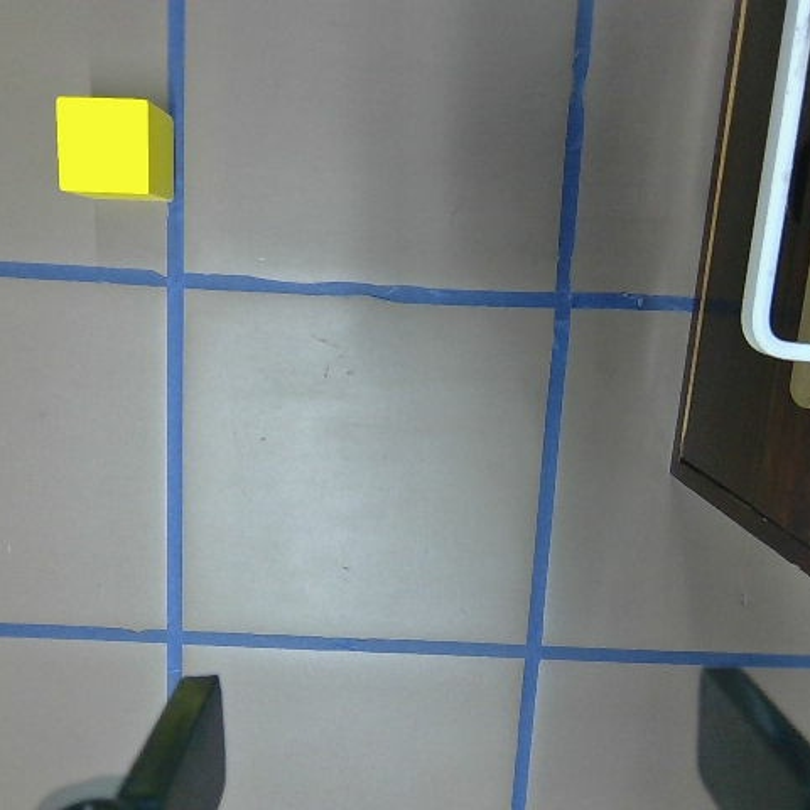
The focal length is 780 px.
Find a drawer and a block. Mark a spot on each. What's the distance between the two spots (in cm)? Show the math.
Drawer: pixel (805, 321), depth: about 34.7 cm
Block: pixel (113, 149), depth: about 41.8 cm
Offset across the image: about 34.7 cm
Depth offset = 41.8 - 34.7 = 7.1 cm
Straight-line distance = sqrt(offset across the image^2 + depth offset^2) = sqrt(34.7^2 + 7.1^2) = 35.4 cm
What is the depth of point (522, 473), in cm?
50.7
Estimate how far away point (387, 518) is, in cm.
51.0
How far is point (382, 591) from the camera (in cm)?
51.9
